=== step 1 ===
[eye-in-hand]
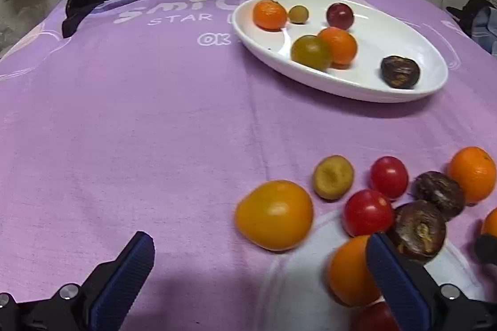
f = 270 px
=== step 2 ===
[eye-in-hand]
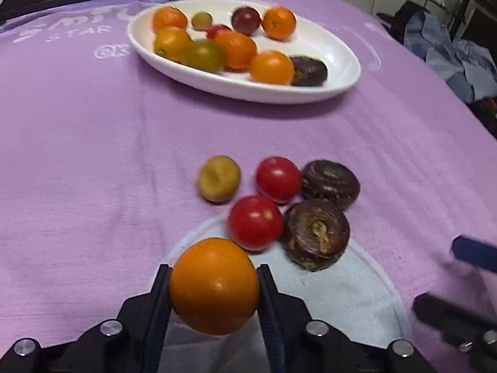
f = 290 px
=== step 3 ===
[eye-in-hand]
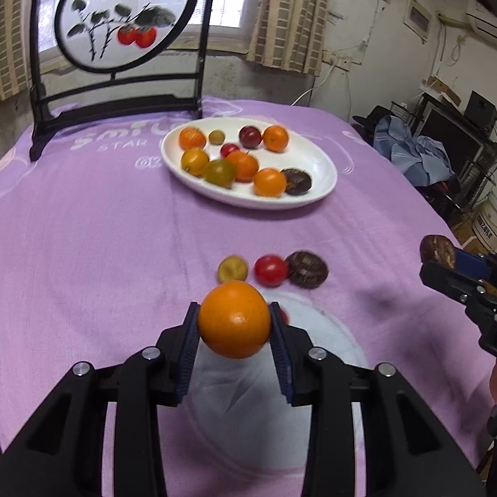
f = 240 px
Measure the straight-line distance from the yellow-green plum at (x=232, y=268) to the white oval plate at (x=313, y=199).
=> Looks like 13.1 centimetres.
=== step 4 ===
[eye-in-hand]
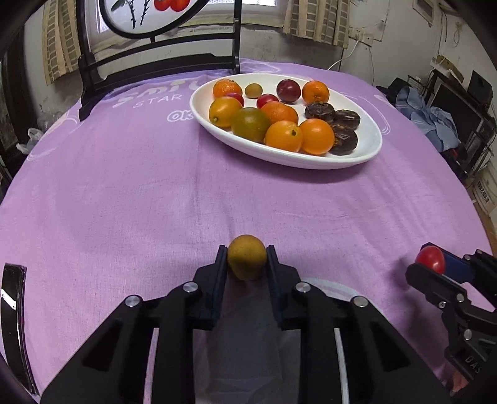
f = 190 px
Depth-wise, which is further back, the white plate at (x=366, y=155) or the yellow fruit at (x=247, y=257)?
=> Probably the white plate.
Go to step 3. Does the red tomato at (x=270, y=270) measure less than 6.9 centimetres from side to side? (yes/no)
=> yes
